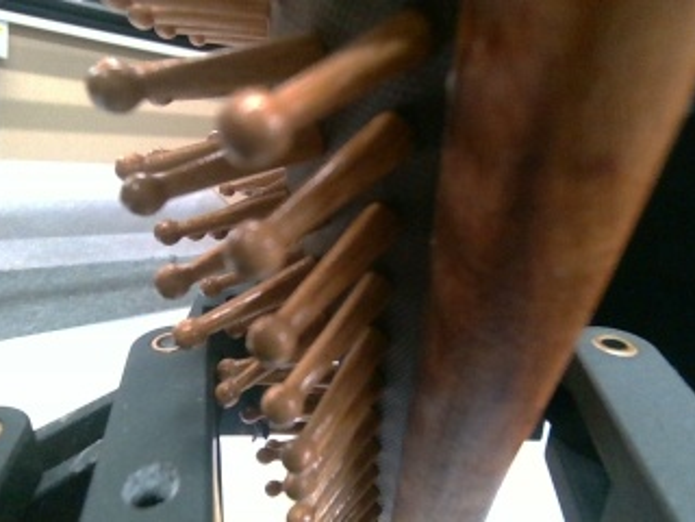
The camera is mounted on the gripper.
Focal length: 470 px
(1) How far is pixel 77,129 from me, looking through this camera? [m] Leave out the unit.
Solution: 1.2
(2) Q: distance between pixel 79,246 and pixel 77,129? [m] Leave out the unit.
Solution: 0.4
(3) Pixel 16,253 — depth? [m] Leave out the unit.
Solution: 1.3
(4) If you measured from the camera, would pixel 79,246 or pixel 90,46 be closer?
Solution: pixel 90,46
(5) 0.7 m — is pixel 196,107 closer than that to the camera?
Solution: No.
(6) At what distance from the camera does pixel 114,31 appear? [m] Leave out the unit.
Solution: 1.1
